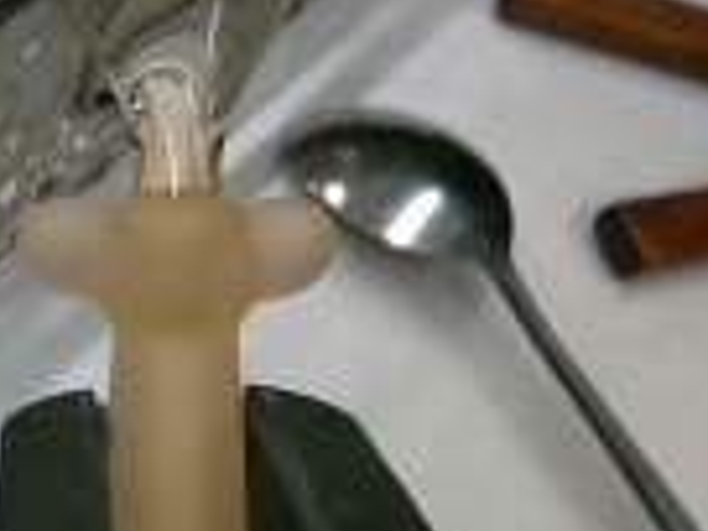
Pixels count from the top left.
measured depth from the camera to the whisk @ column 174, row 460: 3 in.
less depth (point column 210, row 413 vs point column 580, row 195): Point column 210, row 413.
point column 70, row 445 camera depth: 3 in.
